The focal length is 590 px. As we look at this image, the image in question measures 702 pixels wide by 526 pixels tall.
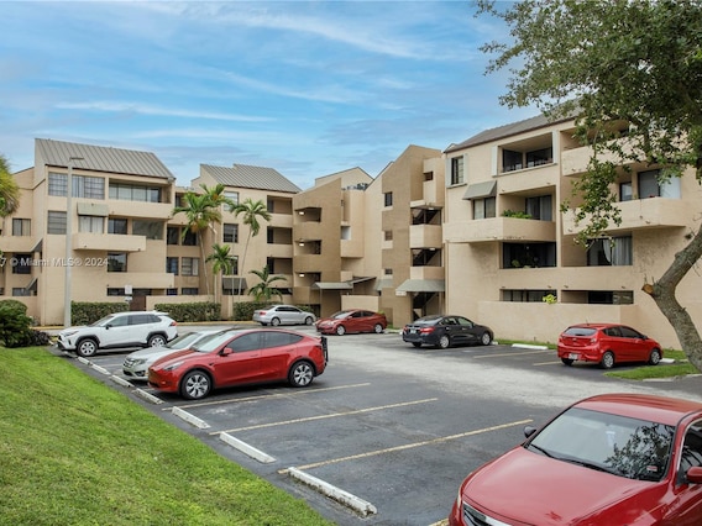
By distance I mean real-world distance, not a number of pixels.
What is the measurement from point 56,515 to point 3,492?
565mm

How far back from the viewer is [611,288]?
25801 mm

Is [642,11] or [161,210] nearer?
[642,11]

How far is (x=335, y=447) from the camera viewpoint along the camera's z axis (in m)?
9.67

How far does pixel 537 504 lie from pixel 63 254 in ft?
124

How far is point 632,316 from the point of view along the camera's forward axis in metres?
24.5

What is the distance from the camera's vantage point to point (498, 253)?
31.6 m

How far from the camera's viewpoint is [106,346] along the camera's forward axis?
21.7 meters

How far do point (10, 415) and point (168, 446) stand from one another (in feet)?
7.45

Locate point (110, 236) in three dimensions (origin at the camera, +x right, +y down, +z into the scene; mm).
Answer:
(-15506, -1714, 37620)

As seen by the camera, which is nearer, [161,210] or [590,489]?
[590,489]

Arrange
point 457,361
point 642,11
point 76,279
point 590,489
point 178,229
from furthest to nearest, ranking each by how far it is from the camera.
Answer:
1. point 178,229
2. point 76,279
3. point 457,361
4. point 642,11
5. point 590,489

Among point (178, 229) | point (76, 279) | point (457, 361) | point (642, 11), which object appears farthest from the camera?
point (178, 229)

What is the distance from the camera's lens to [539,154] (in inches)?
1294

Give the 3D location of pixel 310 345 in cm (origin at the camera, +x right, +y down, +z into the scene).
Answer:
(-106, 217, 1542)

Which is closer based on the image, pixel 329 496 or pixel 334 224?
pixel 329 496

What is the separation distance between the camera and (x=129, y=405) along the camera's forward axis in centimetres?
1221

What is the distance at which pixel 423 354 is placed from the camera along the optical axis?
927 inches

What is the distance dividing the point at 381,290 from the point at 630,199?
18.3m

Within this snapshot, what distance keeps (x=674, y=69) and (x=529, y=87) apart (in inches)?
116

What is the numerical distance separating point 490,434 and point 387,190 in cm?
3010

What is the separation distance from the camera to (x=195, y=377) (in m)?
13.5

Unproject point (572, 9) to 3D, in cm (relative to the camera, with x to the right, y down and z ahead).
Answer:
(388, -444, 1026)
